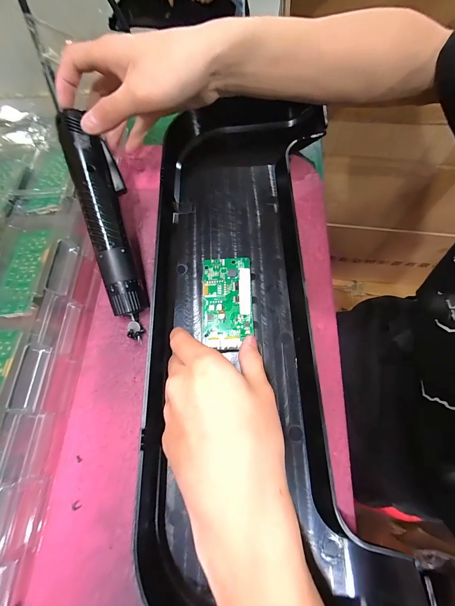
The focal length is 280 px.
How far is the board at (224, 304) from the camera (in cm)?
27.7
